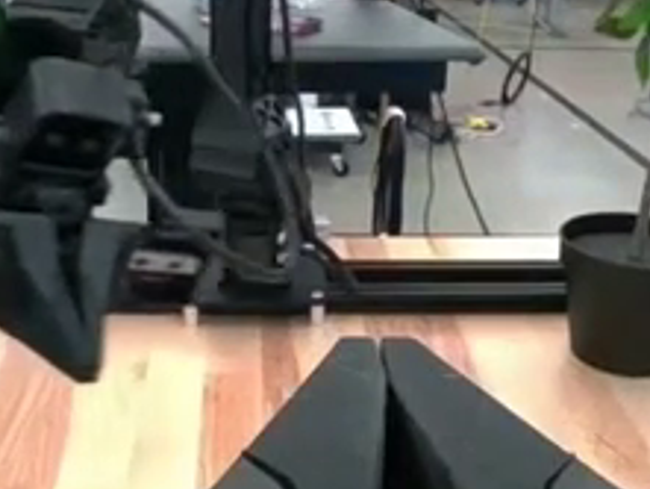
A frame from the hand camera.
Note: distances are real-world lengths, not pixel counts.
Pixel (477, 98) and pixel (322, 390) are 500.8 centimetres apart.
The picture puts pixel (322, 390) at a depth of 8.9 centimetres.
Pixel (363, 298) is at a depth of 83.6 centimetres.
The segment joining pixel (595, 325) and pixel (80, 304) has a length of 45.5 centimetres.
